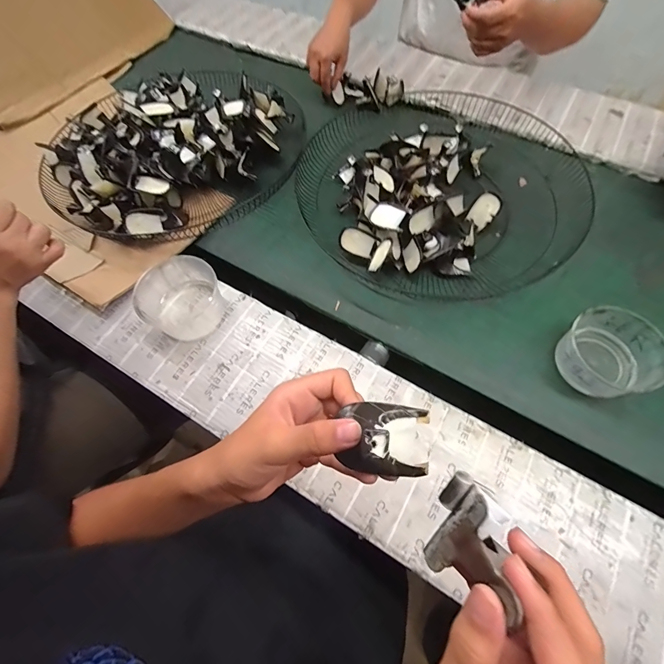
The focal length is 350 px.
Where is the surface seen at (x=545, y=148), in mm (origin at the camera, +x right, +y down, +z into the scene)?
(432, -371, 702)

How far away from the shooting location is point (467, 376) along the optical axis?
1.693 ft

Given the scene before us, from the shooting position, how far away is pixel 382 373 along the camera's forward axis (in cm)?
49.5

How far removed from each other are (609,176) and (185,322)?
2.716ft

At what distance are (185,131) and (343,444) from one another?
2.151 ft

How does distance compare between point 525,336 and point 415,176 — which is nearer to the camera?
point 525,336

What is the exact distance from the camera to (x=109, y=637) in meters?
0.23

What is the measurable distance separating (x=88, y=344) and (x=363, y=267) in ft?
1.50

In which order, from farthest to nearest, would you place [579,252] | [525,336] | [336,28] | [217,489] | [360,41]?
1. [360,41]
2. [336,28]
3. [579,252]
4. [525,336]
5. [217,489]

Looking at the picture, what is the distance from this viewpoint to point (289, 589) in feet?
1.14

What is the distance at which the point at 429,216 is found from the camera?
0.59 meters

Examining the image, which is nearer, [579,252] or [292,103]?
[579,252]

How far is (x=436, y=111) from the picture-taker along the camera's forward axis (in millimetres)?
749

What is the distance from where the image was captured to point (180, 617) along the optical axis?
27.1 centimetres

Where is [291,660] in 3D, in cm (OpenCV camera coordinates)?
(-3.5, 27.9, 29.4)

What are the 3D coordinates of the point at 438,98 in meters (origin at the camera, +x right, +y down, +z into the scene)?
(0.228, -0.498, 0.740)

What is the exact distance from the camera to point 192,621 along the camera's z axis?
10.80 inches

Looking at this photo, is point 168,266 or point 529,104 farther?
point 529,104

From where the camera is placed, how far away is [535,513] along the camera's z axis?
0.41m

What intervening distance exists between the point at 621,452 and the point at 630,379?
4.00 inches

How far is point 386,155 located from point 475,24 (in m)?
0.24

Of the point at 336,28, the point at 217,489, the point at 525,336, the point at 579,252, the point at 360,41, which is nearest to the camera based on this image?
the point at 217,489

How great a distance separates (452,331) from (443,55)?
744mm
